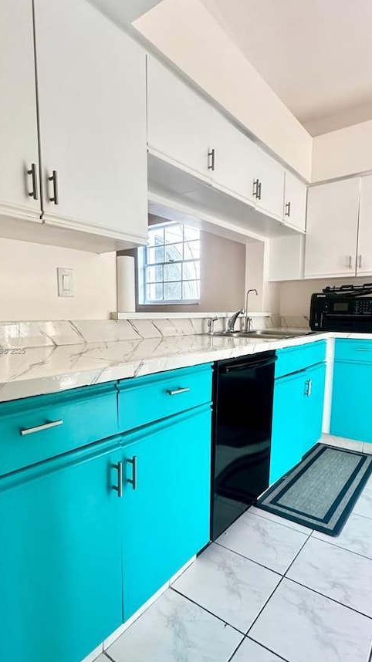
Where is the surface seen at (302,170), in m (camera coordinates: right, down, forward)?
(0.91, -1.26, 2.88)

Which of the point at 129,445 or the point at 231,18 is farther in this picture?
the point at 231,18

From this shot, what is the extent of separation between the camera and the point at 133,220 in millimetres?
1435

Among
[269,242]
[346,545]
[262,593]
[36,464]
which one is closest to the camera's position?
[36,464]

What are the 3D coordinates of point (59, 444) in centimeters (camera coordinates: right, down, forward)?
(-32, 29, 85)

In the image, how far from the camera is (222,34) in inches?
74.2

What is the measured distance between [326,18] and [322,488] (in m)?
2.75

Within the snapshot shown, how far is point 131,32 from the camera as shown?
4.60 ft

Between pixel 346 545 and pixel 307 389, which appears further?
pixel 307 389

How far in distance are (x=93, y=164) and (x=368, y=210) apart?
7.84 ft

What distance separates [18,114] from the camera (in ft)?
3.51

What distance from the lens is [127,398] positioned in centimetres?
103

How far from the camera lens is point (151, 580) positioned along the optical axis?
1163mm

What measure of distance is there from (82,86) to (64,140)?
22 cm

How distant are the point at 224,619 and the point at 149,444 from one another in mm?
722

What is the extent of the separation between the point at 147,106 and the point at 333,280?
2390mm

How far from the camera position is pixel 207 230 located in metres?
2.71

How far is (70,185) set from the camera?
1.21 m

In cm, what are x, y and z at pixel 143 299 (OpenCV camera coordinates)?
(-58, -40, 465)

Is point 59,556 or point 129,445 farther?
point 129,445

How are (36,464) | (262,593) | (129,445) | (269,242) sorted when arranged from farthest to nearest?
(269,242), (262,593), (129,445), (36,464)

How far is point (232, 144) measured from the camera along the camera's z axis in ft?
6.68

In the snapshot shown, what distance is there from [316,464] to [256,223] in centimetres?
184
